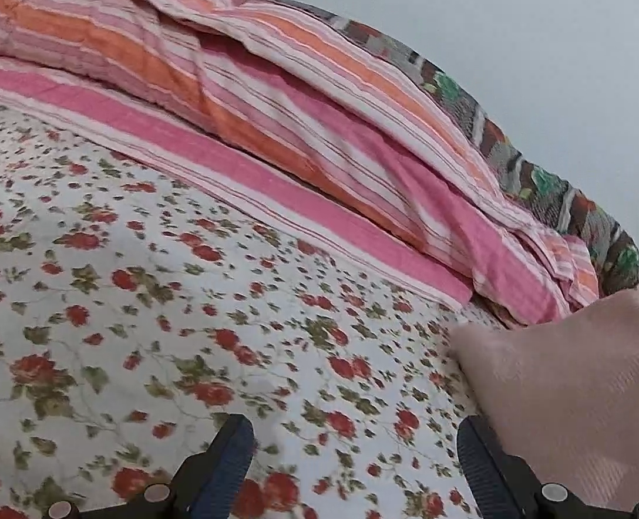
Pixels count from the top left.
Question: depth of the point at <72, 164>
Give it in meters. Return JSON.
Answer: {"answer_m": 0.267}

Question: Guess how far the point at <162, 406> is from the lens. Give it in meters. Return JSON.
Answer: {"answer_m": 0.155}

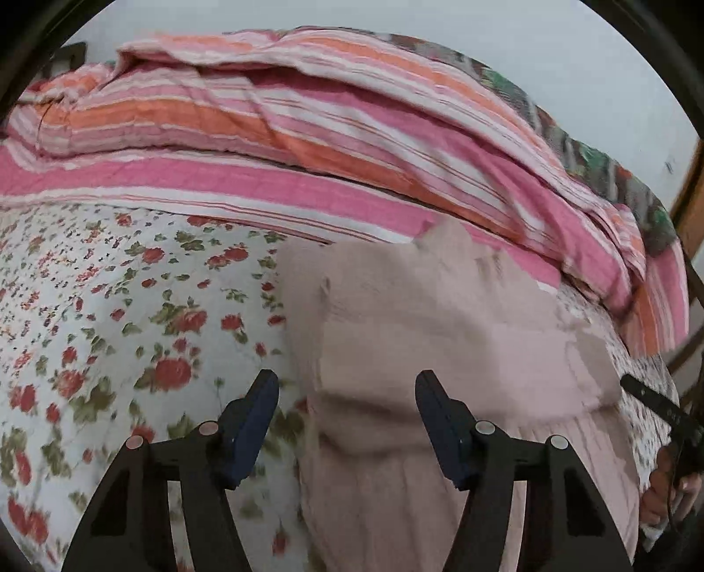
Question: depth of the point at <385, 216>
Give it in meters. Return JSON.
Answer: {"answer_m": 0.282}

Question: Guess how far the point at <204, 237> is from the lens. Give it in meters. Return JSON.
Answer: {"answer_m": 0.202}

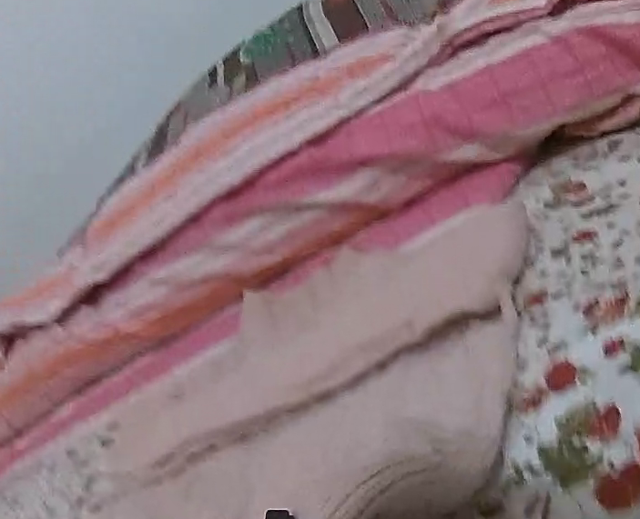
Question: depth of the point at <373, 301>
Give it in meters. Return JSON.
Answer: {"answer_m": 0.411}

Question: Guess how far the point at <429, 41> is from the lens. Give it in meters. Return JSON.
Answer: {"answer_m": 0.533}

